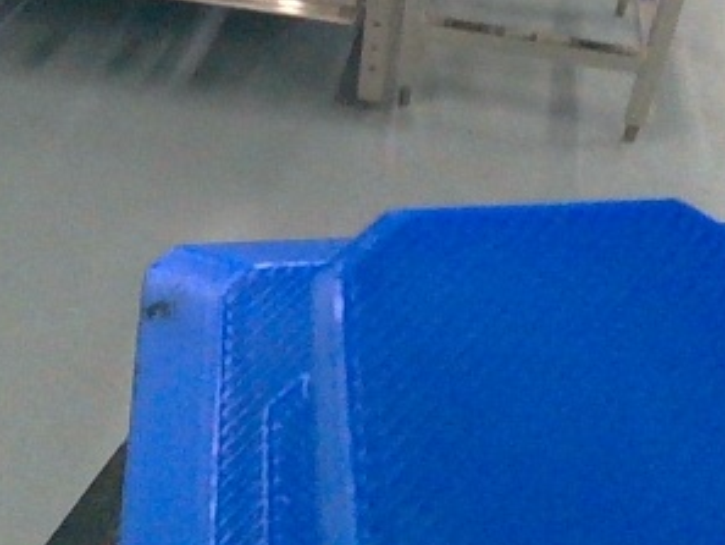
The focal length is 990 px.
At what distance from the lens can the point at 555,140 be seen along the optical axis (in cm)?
195.5

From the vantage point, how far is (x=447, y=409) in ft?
0.20

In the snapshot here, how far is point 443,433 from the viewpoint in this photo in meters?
0.06

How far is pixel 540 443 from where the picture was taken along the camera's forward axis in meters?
0.06

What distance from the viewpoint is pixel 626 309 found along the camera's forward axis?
0.213 feet

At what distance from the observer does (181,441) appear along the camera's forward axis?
0.07 meters

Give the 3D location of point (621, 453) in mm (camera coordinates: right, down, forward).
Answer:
(16, 11, 62)

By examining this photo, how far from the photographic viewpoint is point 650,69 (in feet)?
6.09

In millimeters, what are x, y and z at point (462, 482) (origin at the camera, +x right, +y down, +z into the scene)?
(6, 13, 61)

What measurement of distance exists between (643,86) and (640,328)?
1.93m

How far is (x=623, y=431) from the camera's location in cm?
6.2

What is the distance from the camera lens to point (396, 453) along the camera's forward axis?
0.06 m

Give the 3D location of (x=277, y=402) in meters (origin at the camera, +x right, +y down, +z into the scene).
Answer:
(-0.006, 0.009, 0.067)
